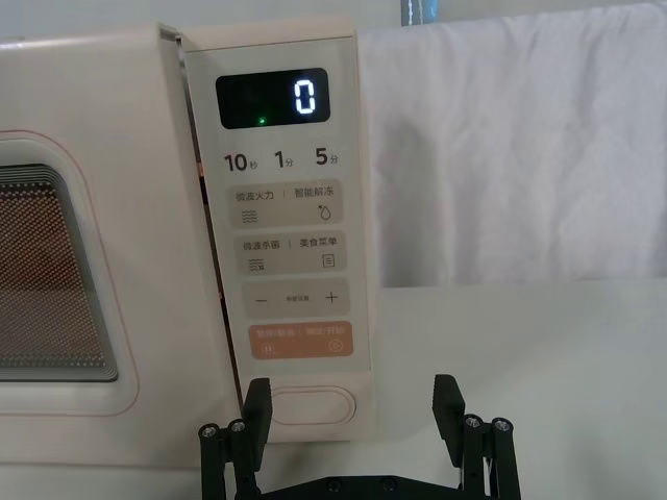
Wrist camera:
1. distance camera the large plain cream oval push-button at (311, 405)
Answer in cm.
It's roughly 25.0 centimeters from the lens.
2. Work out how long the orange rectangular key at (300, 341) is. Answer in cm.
Estimated 5.9 centimeters.
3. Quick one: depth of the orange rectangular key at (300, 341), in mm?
Looks like 235 millimeters.
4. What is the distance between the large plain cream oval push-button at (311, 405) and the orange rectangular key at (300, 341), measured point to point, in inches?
Roughly 1.8 inches in a straight line.
